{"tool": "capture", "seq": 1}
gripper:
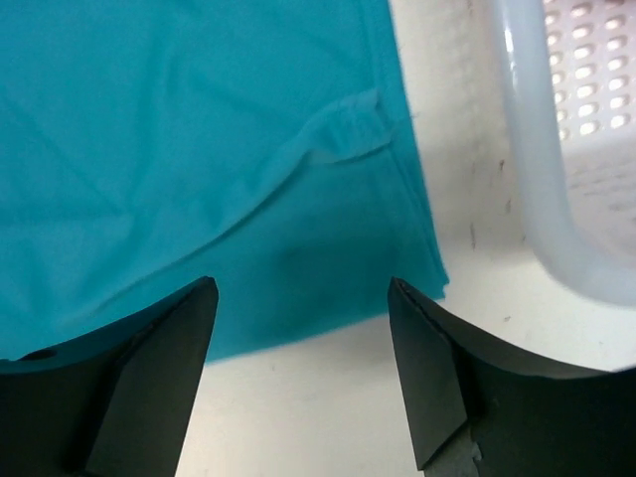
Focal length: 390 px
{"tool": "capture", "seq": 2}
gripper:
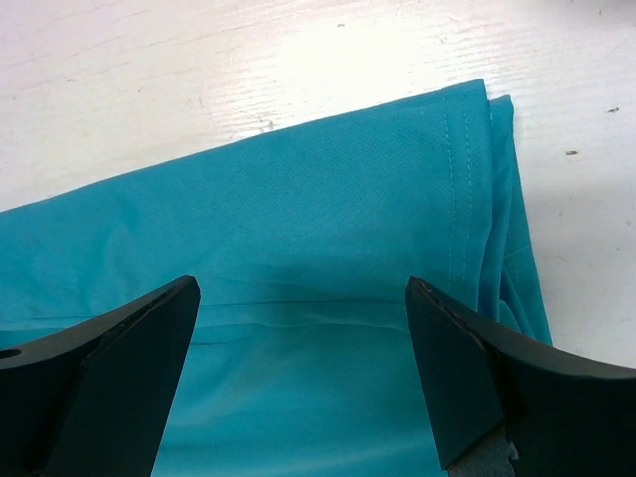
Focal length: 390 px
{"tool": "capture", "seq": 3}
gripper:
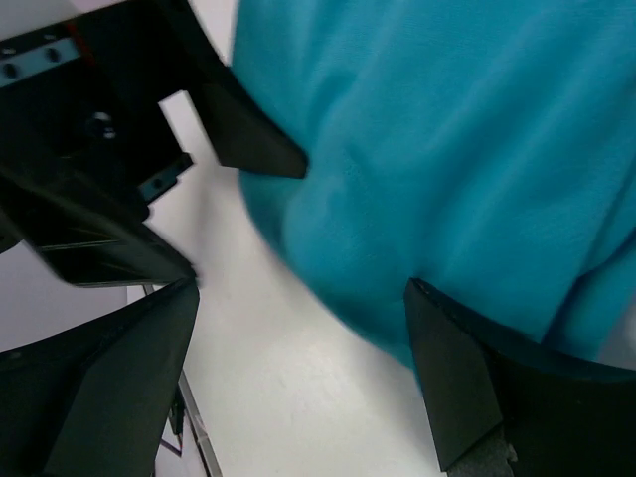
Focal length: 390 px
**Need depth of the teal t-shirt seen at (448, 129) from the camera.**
Approx. 5 inches

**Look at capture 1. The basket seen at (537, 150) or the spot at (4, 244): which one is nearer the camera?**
The basket seen at (537, 150)

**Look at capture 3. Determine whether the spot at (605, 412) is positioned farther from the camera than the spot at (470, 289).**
No

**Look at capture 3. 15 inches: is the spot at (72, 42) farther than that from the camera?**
No

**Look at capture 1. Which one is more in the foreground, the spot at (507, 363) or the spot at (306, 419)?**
The spot at (507, 363)

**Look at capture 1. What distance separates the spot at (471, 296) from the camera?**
Approx. 9 inches

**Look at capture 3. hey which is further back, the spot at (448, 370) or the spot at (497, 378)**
The spot at (448, 370)

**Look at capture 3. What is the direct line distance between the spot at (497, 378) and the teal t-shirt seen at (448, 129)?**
Approx. 3 inches

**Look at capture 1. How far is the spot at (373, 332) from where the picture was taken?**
Approx. 9 inches

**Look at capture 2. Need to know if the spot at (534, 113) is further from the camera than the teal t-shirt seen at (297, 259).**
No

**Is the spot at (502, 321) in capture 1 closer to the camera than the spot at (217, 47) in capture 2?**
No

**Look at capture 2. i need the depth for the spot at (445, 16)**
Approx. 7 inches

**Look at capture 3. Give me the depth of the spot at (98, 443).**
Approx. 3 inches

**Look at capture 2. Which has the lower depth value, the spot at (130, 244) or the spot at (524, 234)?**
The spot at (524, 234)

